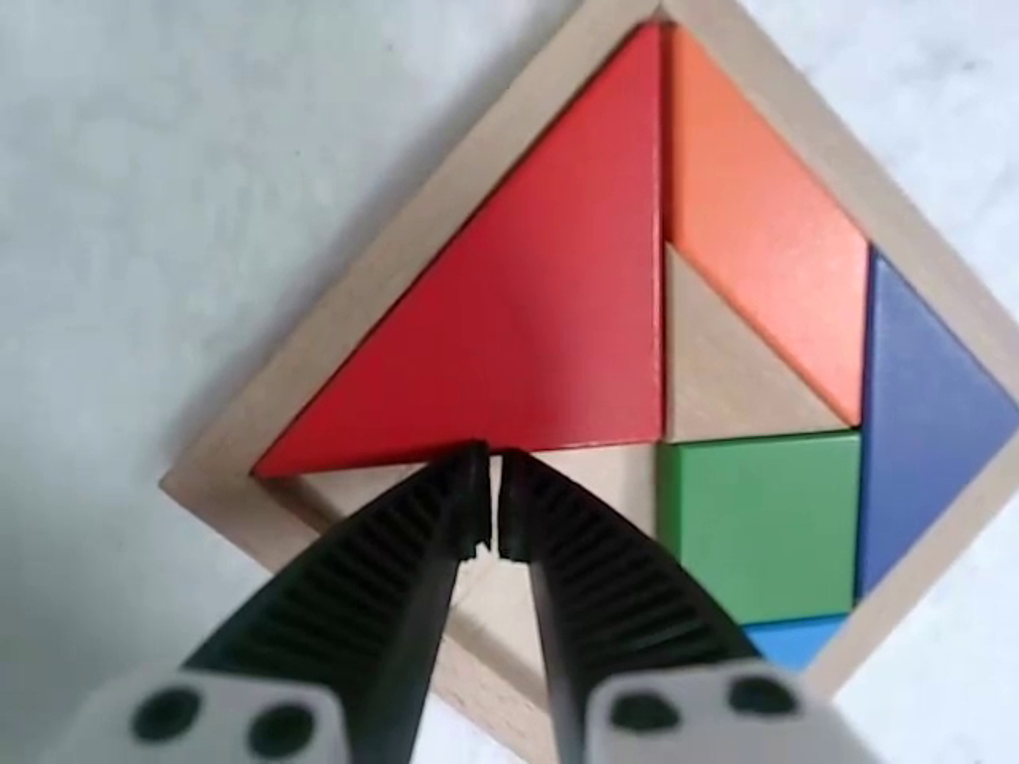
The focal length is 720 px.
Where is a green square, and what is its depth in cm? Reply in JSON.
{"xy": [757, 527], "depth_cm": 13.0}
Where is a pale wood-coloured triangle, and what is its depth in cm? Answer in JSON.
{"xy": [717, 374], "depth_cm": 12.5}
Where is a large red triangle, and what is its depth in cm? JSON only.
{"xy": [526, 319], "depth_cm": 12.0}
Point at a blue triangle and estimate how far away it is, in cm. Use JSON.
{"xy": [932, 414], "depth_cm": 13.2}
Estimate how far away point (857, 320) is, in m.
0.127
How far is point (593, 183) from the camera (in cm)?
11.8
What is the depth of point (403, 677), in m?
0.088
